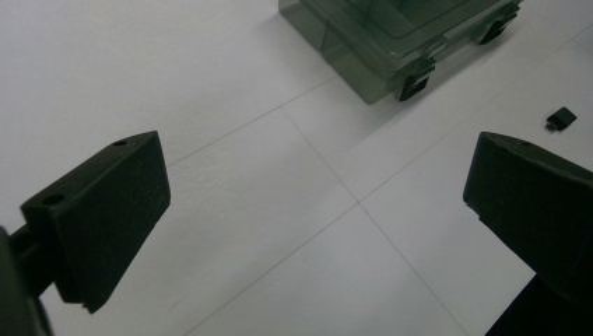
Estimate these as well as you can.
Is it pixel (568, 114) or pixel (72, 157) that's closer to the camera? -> Pixel (72, 157).
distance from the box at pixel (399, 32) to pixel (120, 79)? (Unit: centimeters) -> About 20.7 cm.
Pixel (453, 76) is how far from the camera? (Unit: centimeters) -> About 26.8 cm.
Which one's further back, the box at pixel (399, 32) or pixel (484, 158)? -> The box at pixel (399, 32).
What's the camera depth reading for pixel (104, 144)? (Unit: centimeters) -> About 20.2 cm.
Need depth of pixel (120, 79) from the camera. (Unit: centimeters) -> About 22.5 cm.
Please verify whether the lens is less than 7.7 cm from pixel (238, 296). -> No.
